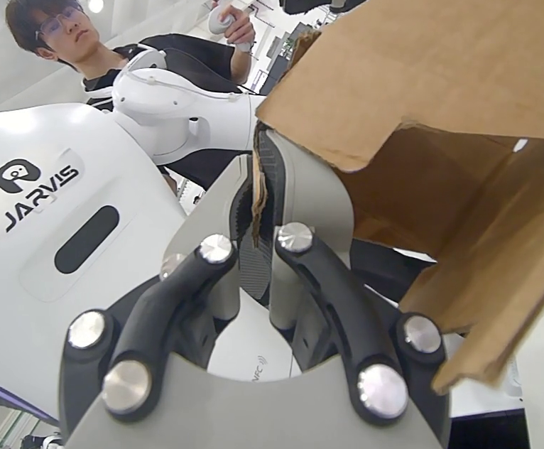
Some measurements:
1. In the actual world, pixel 125,54 is how far from pixel 307,307? Reply in plain English.
Pixel 125,54 and pixel 307,307 are 990 mm apart.
2. distance pixel 160,224 and pixel 145,187
Reply in plain English.
The vector from pixel 160,224 to pixel 145,187 has a length of 41 mm.
3. What distance separates pixel 382,379 from the camera? Reply in plain English.
From the viewpoint of this photo, pixel 382,379 is 62 mm away.
4. Next: pixel 307,307 or pixel 125,54, which is closer to the camera? Reply in plain English.
Of pixel 307,307 and pixel 125,54, nearest the camera position is pixel 307,307.
5. Between pixel 87,163 and pixel 160,224, which is nearer the lens? Reply in plain English.
Looking at pixel 160,224 and pixel 87,163, the camera sits closer to pixel 87,163.
6. Please report the distance between the lens and pixel 40,111. Reply in plain English.
Pixel 40,111 is at a depth of 341 mm.
7. Depth reading at pixel 145,187? Reply in plain English.
The camera sees pixel 145,187 at a depth of 348 mm.
